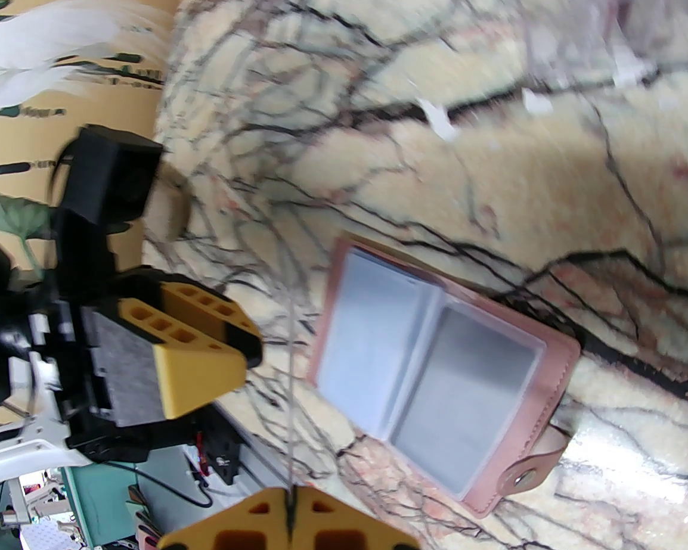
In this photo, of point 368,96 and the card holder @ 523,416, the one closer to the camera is the card holder @ 523,416.
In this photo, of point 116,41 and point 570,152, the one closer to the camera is point 570,152.
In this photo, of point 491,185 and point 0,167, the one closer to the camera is point 491,185.
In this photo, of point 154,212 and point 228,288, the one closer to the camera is point 228,288.
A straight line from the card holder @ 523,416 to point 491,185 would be 10.8 centimetres long.
